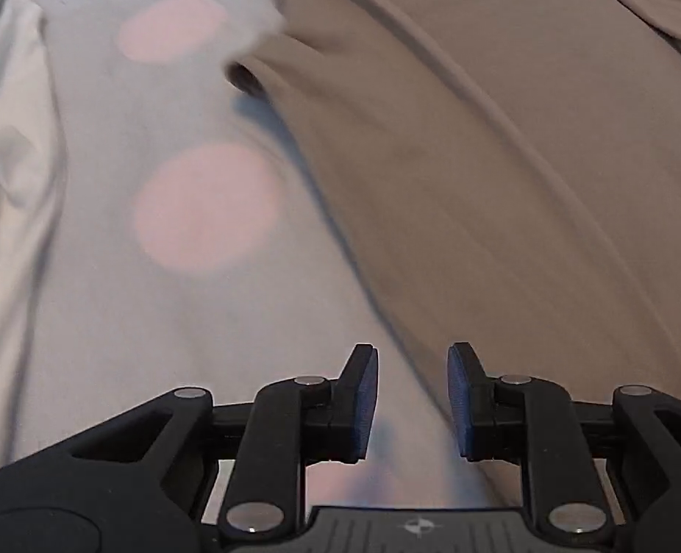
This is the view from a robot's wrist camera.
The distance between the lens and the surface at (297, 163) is 0.260m.
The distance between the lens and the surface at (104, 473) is 0.072m.
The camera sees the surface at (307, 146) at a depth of 0.247m.
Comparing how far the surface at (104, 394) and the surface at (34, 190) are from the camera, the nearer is the surface at (104, 394).
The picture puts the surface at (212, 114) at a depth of 0.276m.
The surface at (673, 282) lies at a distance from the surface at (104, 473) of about 0.247m.
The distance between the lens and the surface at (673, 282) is 0.227m.
